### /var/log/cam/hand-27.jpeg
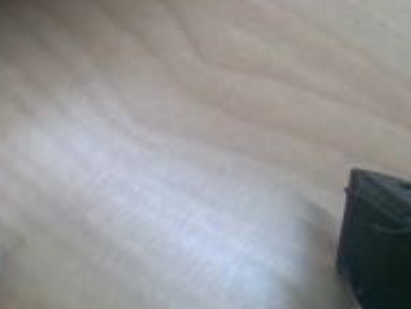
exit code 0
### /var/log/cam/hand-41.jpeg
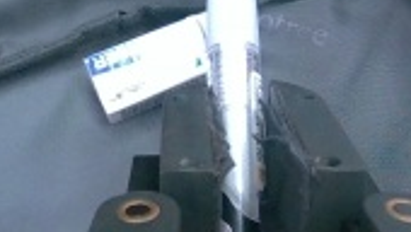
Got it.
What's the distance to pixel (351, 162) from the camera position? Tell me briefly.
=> Around 77 millimetres.
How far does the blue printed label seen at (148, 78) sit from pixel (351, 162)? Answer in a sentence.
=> I get 75 millimetres.
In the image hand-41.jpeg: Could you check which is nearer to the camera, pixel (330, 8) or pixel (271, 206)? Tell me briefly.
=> Should be pixel (271, 206).
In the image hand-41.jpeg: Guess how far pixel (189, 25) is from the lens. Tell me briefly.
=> Depth: 144 millimetres.
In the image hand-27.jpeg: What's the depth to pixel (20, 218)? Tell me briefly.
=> Roughly 101 millimetres.
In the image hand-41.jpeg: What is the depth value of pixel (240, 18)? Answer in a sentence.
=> Its depth is about 118 millimetres.
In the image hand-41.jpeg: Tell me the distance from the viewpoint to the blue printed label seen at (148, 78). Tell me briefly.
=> Looks like 140 millimetres.
